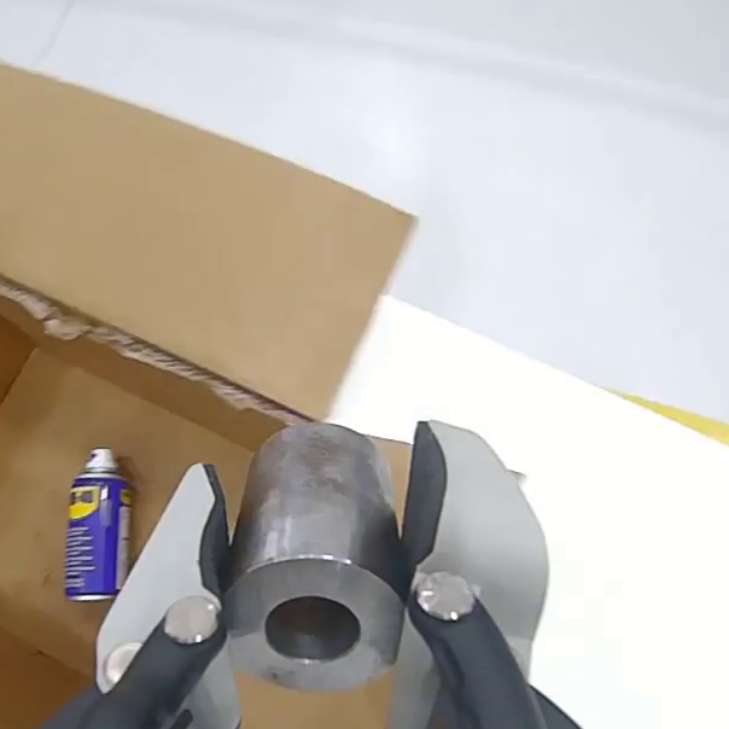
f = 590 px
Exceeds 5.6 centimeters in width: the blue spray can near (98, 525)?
No
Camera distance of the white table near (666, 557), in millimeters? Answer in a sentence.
In camera coordinates, the white table near (666, 557) has a depth of 426 millimeters.
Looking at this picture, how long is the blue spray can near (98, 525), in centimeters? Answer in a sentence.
The overall length of the blue spray can near (98, 525) works out to 11.2 centimeters.
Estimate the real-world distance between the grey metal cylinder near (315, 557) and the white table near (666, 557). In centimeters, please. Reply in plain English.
Straight-line distance, the grey metal cylinder near (315, 557) to the white table near (666, 557): 42.4 centimeters.
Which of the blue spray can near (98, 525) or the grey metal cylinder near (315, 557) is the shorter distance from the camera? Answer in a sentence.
Of the grey metal cylinder near (315, 557) and the blue spray can near (98, 525), the one nearer the lens is the grey metal cylinder.
